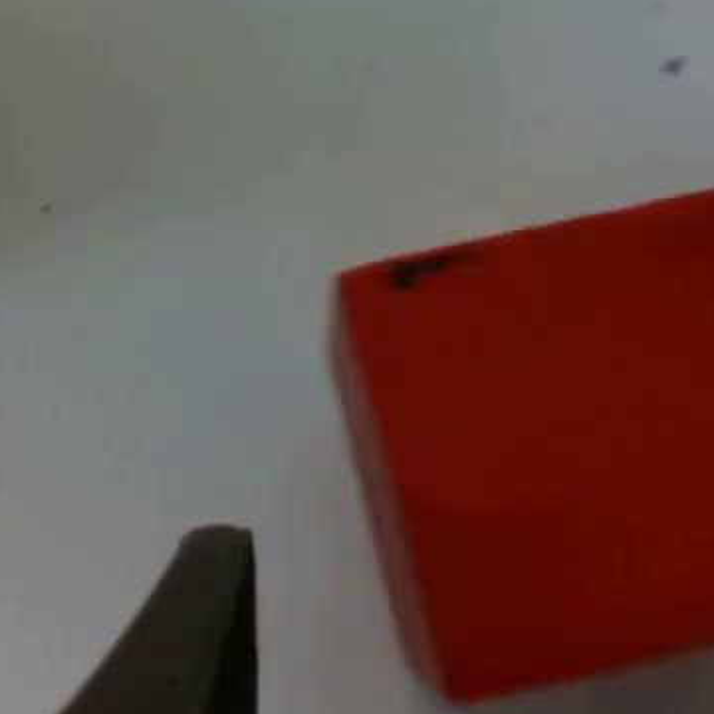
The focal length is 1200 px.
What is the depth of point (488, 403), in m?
0.132
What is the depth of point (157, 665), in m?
0.086
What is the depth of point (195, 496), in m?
0.178
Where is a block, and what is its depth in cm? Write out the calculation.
Position in the image: (599, 435)
Endpoints: (539, 227), (648, 661)
Span in the image = sqrt((648 - 539)^2 + (661 - 227)^2) = 447 px
Actual span ≈ 4.8 cm
Distance = focal length * actual span / span in the image = 1200 * 4.8 / 447 = 12.9 cm
